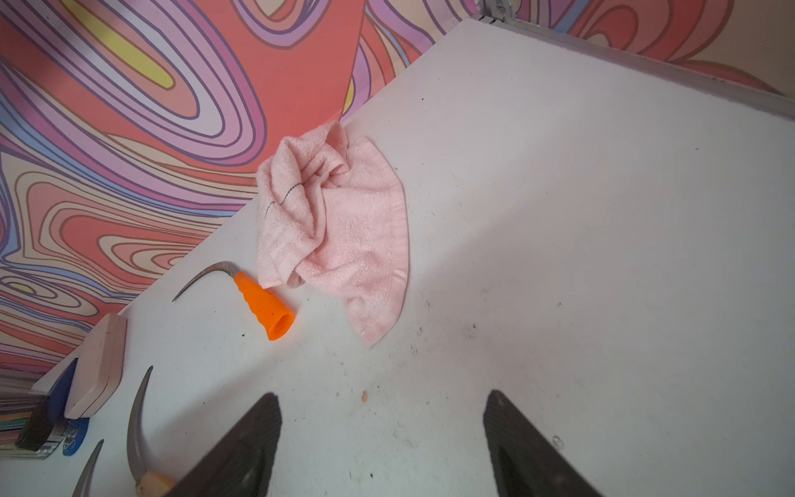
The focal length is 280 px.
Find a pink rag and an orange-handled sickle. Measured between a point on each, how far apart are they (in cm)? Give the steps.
Pink rag: at (336, 223), depth ≈ 30.9 cm
Orange-handled sickle: at (262, 302), depth ≈ 30.9 cm
Gap in the image plane ≈ 11.5 cm
Depth gap = 30.9 − 30.9 = 0.0 cm
Distance = √(gap in the image plane² + depth gap²) = √(11.5² + 0.0²) = 11.5 cm
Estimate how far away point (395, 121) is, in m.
0.379
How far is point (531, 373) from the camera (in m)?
0.169
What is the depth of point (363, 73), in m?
0.452
